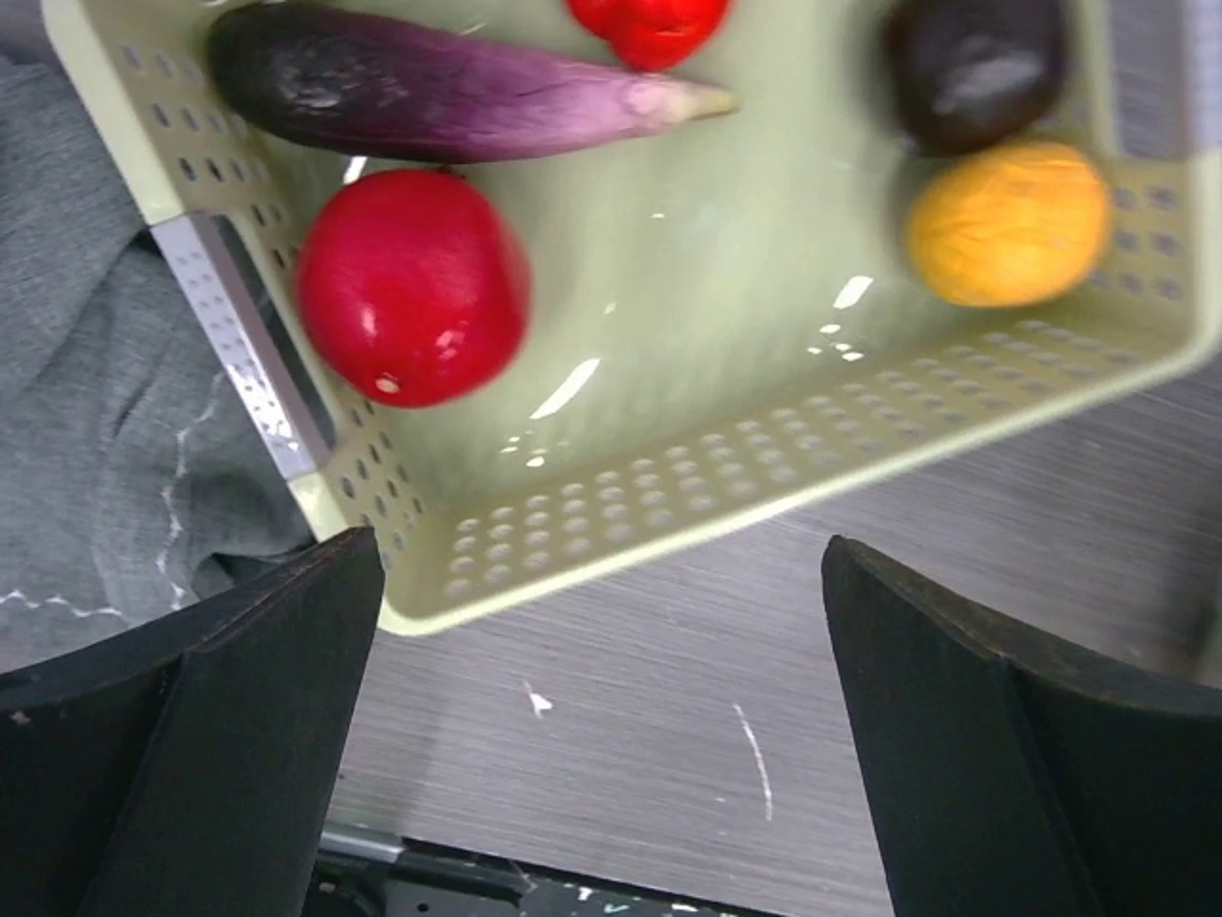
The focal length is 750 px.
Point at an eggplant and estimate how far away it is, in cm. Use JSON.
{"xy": [358, 85], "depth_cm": 22.7}
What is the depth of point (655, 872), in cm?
40.4
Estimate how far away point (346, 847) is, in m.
0.381
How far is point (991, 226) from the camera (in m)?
0.246
